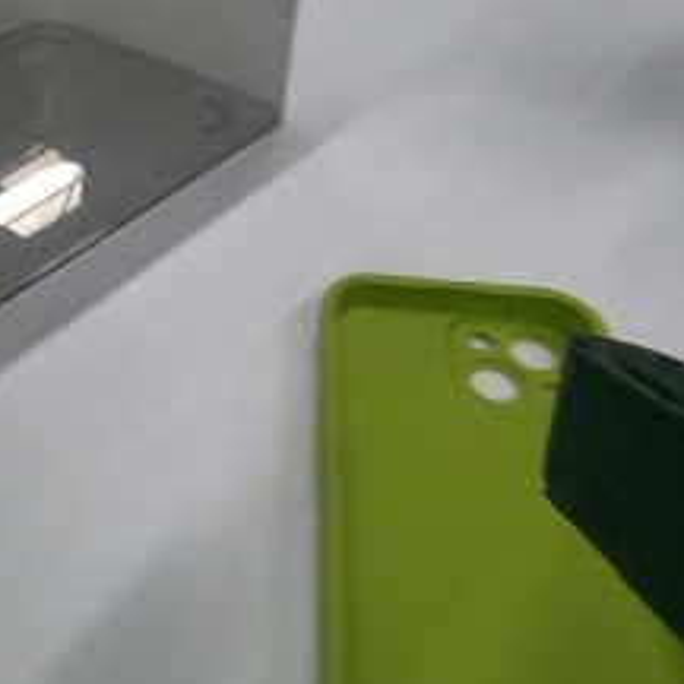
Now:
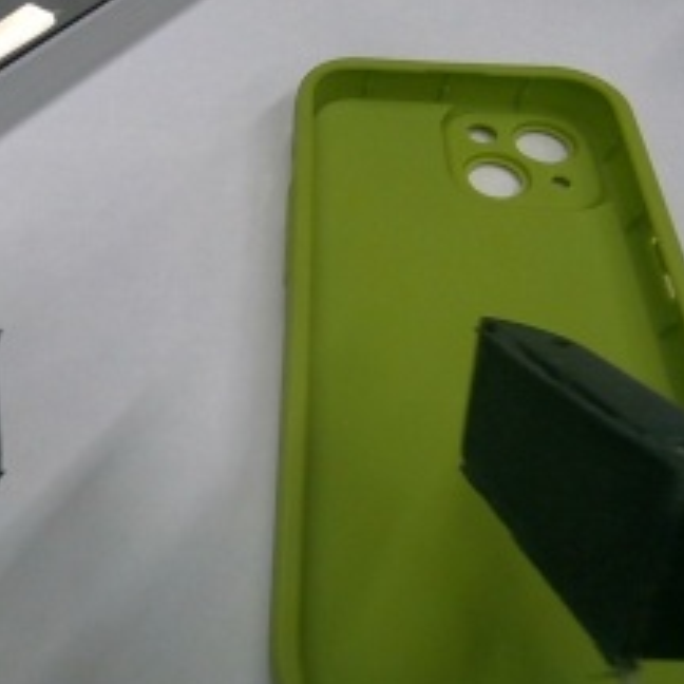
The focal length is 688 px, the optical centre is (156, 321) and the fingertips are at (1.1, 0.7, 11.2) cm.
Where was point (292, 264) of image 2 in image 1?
[324, 454]
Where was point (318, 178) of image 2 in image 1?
[342, 378]
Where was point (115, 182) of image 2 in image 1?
[164, 374]
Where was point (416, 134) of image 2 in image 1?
[424, 339]
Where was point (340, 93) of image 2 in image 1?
[358, 302]
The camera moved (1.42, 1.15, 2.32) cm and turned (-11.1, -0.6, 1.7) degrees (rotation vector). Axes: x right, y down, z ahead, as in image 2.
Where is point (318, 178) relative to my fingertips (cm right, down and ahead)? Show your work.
In image 1: (342, 378)
Lens distortion: small
Corrected for the turn = (342, 378) rotated by (11.1, 0.6, -1.7) degrees = (350, 239)
Disparity in y = 239 - 178 = 61 px
Pixels from centre = 239 - 321 = -82 px
Depth = (focal length * move down - pixels from centre * move ahead) / disparity = (688 * 1.15 - (-82) * 2.32) / 61 = (791.2 - (-190.24)) / 61 = 981.44 / 61 = 16.1 cm
Right of the camera = (x - centre x) * depth / focal length = (318 - 156) * 16.1 / 688 = 3.8 cm
Down from the camera = (y - centre y) * depth / focal length = (178 - 321) * 16.1 / 688 = -3.3 cm
From the fingertips = (right, down, depth) - fingertips = (3.8, -3.3, 16.1) - (1.1, 0.7, 11.2) = (2.7, -4.0, 4.9) cm
Between the fingers? no
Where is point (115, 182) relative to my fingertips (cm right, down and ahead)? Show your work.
In image 1: (164, 374)
Lens distortion: small
Corrected for the turn = (164, 374) rotated by (11.1, 0.6, -1.7) degrees = (171, 240)
Disparity in y = 240 - 182 = 58 px
Pixels from centre = 240 - 321 = -81 px
Depth = (focal length * move down - pixels from centre * move ahead) / disparity = (688 * 1.15 - (-81) * 2.32) / 58 = (791.2 - (-187.92)) / 58 = 979.12 / 58 = 16.9 cm
Right of the camera = (x - centre x) * depth / focal length = (115 - 156) * 16.9 / 688 = -1.0 cm
Down from the camera = (y - centre y) * depth / focal length = (182 - 321) * 16.9 / 688 = -3.4 cm
From the fingertips = (right, down, depth) - fingertips = (-1.0, -3.4, 16.9) - (1.1, 0.7, 11.2) = (-2.1, -4.1, 5.7) cm
Between the fingers? no
